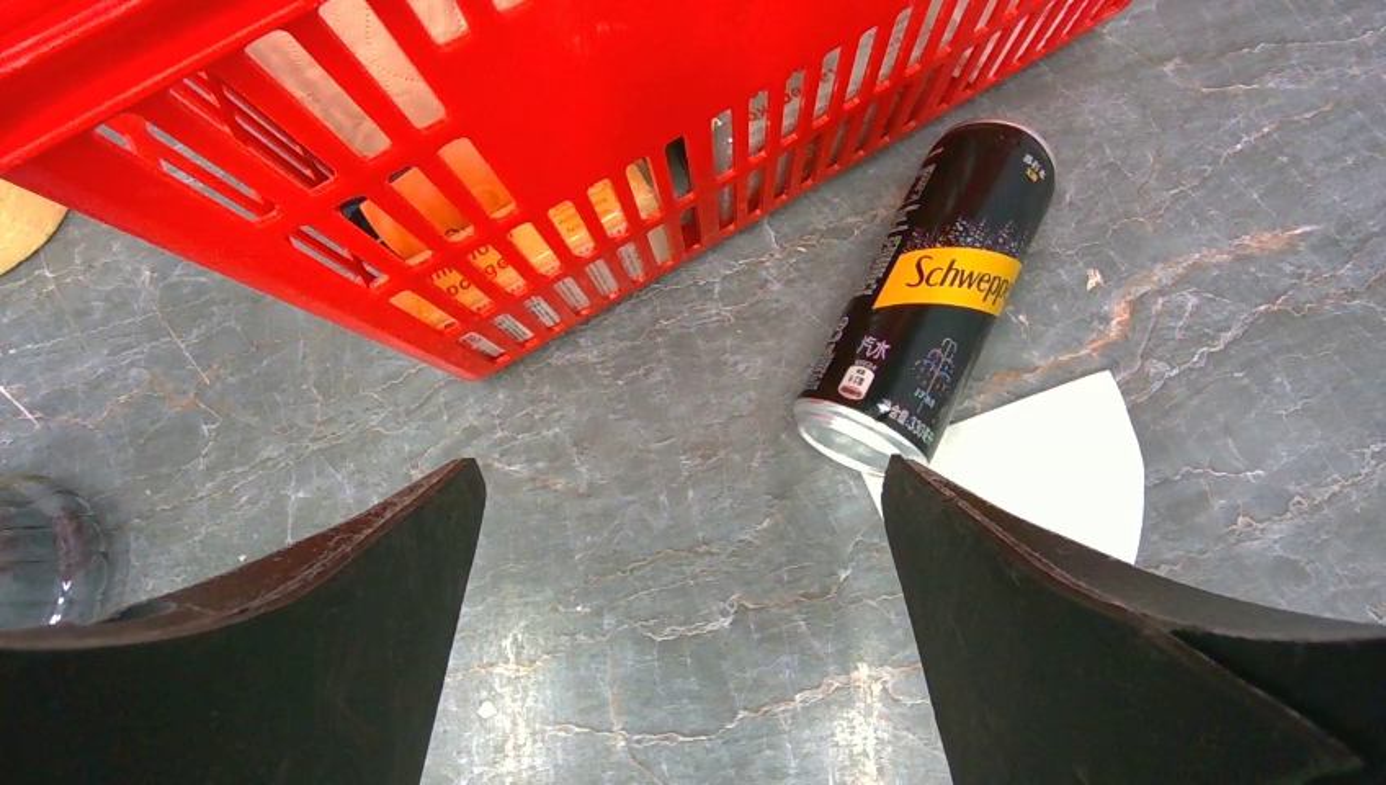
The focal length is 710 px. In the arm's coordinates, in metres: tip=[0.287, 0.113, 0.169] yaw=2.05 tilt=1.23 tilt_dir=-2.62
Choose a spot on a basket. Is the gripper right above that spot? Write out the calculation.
Basket: pixel (491, 148)
Going straight down, the gripper lands at: (729, 559)
Offset right in the image ≈ -0.051 m
Offset up in the image ≈ 0.092 m
Image right, in the arm's axes = (cos(yaw), sin(yaw)) = (cos(2.05), sin(2.05)) = (-0.461, 0.887)
Image up, in the arm's axes = (-sin(yaw), cos(yaw)) = (-0.887, -0.461)
Move = offset right × image right + offset up × image up = -0.051 × (-0.461, 0.887) + 0.092 × (-0.887, -0.461) = (-0.058, -0.088) m
New position = tip + move = (0.287, 0.113) + (-0.058, -0.088) = (0.229, 0.025) m
Length of the move = √((-0.058)² + (-0.088)²) = 0.105 m
Lined up (within 0.02 m)? 0.105 ≥ 0.02, so no
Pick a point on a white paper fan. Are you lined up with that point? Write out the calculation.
White paper fan: pixel (1056, 466)
Going straight down, the gripper lands at: (729, 559)
Offset right in the image ≈ 0.139 m
Offset up in the image ≈ 0.036 m
Image right, in the arm's axes = (cos(yaw), sin(yaw)) = (cos(2.05), sin(2.05)) = (-0.461, 0.887)
Image up, in the arm's axes = (-sin(yaw), cos(yaw)) = (-0.887, -0.461)
Move = offset right × image right + offset up × image up = 0.139 × (-0.461, 0.887) + 0.036 × (-0.887, -0.461) = (-0.096, 0.107) m
New position = tip + move = (0.287, 0.113) + (-0.096, 0.107) = (0.191, 0.220) m
Length of the move = √((-0.096)² + 0.107²) = 0.144 m
Lined up (within 0.02 m)? 0.144 ≥ 0.02, so no
